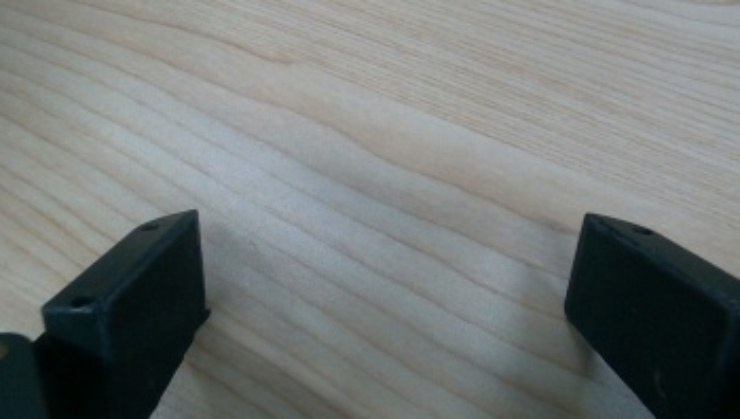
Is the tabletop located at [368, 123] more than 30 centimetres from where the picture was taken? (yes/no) no
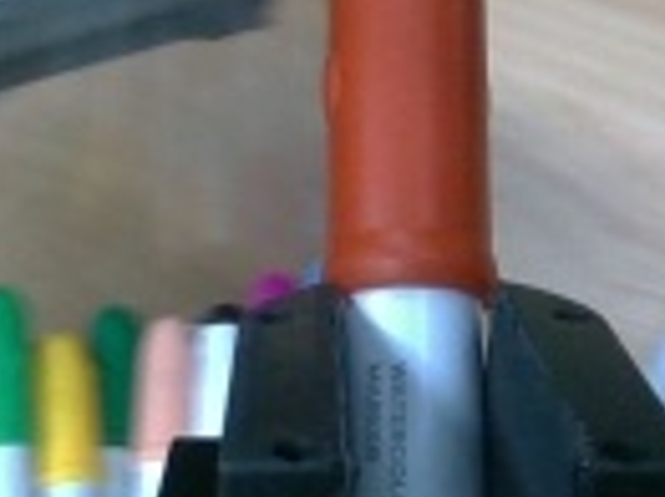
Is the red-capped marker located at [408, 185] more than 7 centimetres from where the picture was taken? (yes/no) yes
